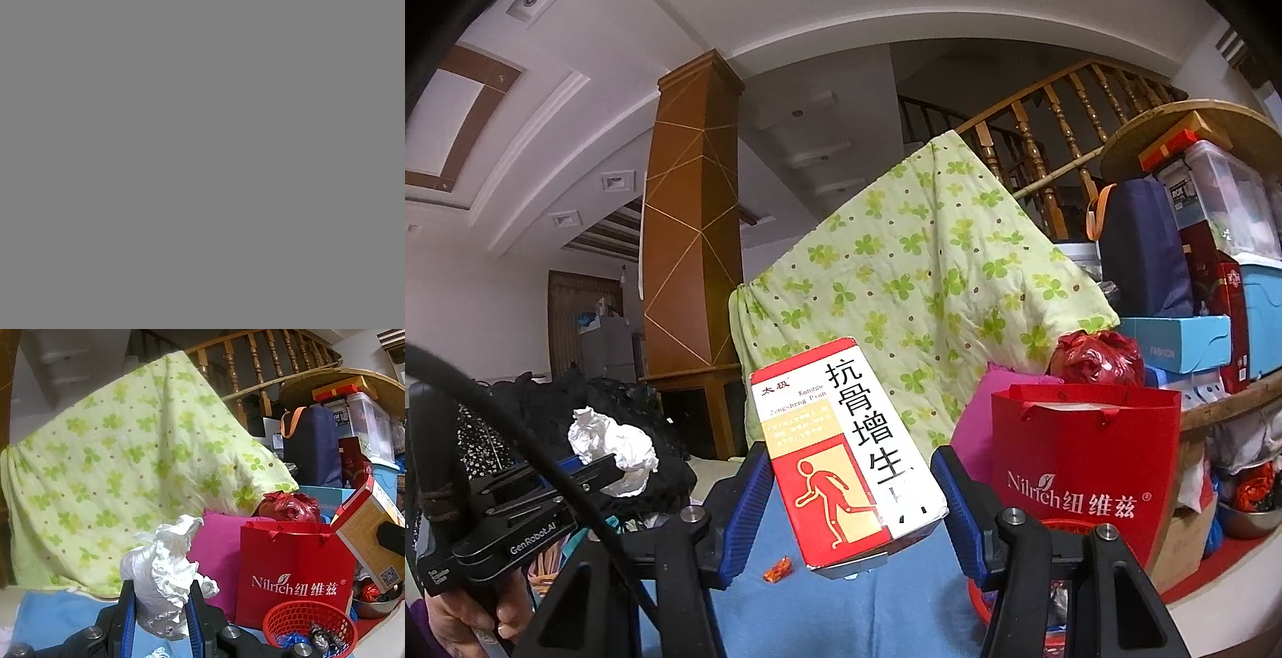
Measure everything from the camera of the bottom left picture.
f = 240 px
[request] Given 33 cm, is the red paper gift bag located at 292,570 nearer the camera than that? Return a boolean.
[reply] False
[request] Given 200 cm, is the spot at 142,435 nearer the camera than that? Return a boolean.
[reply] True
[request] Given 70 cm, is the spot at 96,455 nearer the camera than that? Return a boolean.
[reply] False
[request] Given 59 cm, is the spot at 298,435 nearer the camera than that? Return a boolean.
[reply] False
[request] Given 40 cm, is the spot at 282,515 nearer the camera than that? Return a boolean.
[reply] False
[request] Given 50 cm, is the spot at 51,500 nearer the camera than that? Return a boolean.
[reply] False
